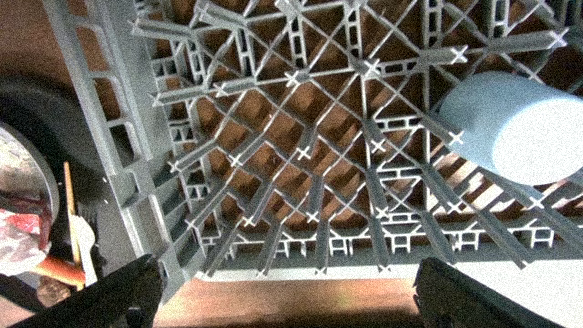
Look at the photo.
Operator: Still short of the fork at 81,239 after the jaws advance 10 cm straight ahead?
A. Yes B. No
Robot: A.
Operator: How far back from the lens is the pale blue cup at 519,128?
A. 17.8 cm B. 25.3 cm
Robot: A.
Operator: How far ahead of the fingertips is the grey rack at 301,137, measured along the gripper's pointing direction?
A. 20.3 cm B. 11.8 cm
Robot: A.
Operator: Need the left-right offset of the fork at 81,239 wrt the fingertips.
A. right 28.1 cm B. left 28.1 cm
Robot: B.
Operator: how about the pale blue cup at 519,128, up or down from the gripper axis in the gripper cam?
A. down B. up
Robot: B.
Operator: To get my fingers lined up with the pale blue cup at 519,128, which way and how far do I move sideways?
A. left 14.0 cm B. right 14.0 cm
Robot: B.
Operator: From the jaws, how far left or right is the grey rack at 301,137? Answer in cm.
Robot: Right 1.1 cm
